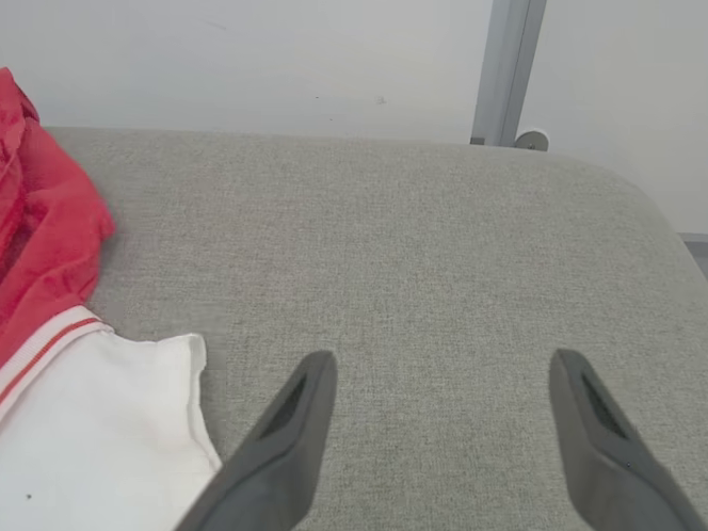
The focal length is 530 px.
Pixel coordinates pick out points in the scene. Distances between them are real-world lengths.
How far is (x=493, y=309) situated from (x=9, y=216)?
256mm

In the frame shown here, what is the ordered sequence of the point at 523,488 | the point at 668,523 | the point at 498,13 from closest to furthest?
1. the point at 668,523
2. the point at 523,488
3. the point at 498,13

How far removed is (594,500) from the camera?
7.7 cm

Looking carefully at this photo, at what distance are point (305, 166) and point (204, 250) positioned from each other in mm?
103

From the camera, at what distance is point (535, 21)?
1.774 ft

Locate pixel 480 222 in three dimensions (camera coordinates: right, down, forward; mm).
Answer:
(82, -28, 337)

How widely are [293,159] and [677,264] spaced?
10.73 inches

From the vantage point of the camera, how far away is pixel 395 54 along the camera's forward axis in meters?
0.53

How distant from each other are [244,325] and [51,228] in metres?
0.11

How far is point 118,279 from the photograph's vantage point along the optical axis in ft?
0.97

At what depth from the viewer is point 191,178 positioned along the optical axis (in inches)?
14.24

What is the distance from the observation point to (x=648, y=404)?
24.2 cm

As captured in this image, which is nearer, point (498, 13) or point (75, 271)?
point (75, 271)

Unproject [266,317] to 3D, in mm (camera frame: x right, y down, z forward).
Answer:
(-44, 26, 276)

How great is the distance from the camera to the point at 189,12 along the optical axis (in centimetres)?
49.8

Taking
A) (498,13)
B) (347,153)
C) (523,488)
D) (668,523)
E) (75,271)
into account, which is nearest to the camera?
(668,523)

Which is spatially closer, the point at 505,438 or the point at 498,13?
the point at 505,438

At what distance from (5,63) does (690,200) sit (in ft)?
2.73

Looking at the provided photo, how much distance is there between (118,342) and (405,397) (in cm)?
13.6

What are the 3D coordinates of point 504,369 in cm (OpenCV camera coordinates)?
(7.5, 5.2, 25.5)

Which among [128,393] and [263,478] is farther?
[128,393]

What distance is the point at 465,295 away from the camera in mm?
290

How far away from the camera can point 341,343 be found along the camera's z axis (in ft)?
0.87
